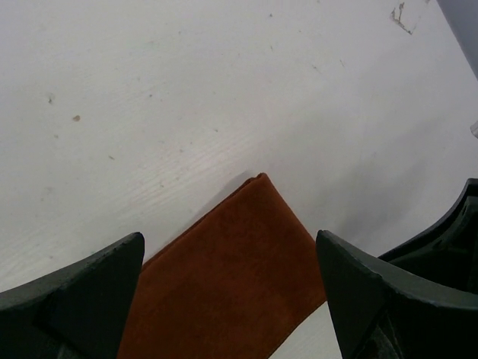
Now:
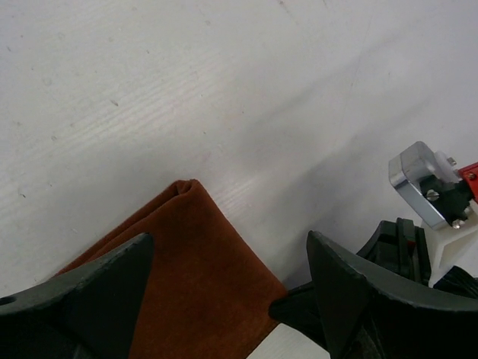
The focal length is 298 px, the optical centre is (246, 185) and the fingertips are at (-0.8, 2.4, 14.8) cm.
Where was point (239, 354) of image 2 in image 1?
[295, 318]
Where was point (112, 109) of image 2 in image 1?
[214, 133]
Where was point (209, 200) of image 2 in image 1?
[273, 189]
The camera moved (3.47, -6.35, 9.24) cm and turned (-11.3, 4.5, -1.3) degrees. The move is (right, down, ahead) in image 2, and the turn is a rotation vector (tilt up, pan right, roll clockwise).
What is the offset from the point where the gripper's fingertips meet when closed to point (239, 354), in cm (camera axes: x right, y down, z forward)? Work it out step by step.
Match in image 1: (295, 318)
Lens distortion: small
Corrected for the turn = (295, 318) rotated by (11.3, -4.5, 1.3) degrees = (267, 252)
Parallax in y = 252 - 354 = -102 px
Pixels from centre = 252 - 185 = 67 px
Depth = (focal length × move down - pixels from centre × move ahead) / parallax = (298 × (-6.35) - 67 × 9.24) / (-102) = (-1892.3 - 619.08) / (-102) = -2511.38 / (-102) = 24.6 cm
Right of the camera ≈ -0.6 cm
Down from the camera ≈ 14.1 cm
From the fingertips = (right, down, depth) - fingertips = (-0.6, 14.1, 24.6) - (-0.8, 2.4, 14.8) = (0.2, 11.7, 9.8) cm
If I closed now, would that point be between the fingertips? no
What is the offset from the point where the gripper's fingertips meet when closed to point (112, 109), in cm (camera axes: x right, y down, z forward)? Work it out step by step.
Match in image 1: (214, 133)
Lens distortion: small
Corrected for the turn = (214, 133) rotated by (11.3, -4.5, 1.3) degrees = (189, 67)
Parallax in x = 189 - 112 = 77 px
Pixels from centre = 189 - 246 = -57 px
Depth = (focal length × move right - pixels from centre × move ahead) / parallax = (298 × 3.47 - (-57) × 9.24) / 77 = (1034.06 - (-526.68)) / 77 = 1560.74 / 77 = 20.3 cm
Right of the camera ≈ -9.3 cm
Down from the camera ≈ -5.2 cm
From the fingertips = (right, down, depth) - fingertips = (-9.3, -5.2, 20.3) - (-0.8, 2.4, 14.8) = (-8.5, -7.6, 5.5) cm
If I closed now, would that point be between the fingertips? no
